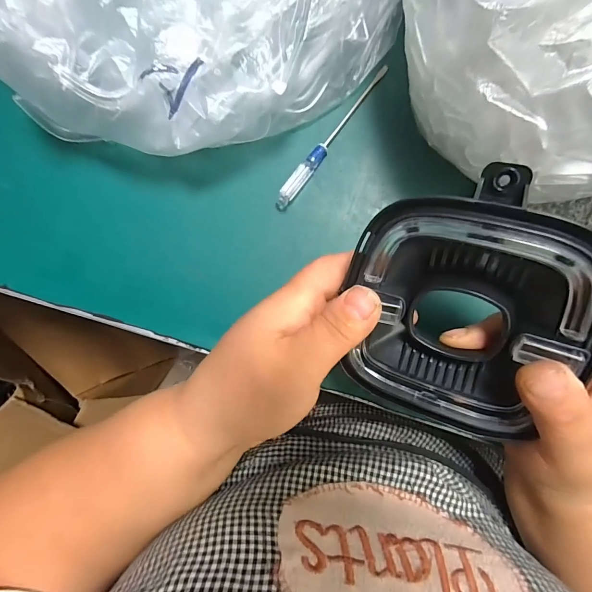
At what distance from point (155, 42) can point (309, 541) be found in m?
0.281

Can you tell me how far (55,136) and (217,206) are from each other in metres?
0.139

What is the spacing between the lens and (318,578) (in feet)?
0.544

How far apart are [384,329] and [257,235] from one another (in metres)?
0.140

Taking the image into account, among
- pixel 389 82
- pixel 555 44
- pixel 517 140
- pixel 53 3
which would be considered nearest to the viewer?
pixel 555 44

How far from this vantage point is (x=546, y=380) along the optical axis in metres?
0.151

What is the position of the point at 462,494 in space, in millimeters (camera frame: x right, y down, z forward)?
(113, 134, 238)

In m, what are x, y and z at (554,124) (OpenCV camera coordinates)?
(0.120, -0.080, 0.163)

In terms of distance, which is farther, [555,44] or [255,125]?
[255,125]

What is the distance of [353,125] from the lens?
264 mm

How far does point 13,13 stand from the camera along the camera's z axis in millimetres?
194

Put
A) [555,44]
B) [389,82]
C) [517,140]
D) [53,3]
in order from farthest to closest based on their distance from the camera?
[389,82], [53,3], [517,140], [555,44]

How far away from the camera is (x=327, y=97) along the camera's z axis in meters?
0.261

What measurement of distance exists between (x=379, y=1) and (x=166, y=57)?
0.467 feet

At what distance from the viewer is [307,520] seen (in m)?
0.193

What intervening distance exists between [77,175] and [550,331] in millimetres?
358

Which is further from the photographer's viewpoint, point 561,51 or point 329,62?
point 329,62

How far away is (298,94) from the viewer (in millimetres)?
242

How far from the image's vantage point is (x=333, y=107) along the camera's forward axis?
0.267 metres

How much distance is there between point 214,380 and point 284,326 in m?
0.044

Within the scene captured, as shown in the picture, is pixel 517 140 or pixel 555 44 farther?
pixel 517 140

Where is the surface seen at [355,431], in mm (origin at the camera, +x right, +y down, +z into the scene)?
(51, 115, 297)

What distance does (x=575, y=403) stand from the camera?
15.4cm
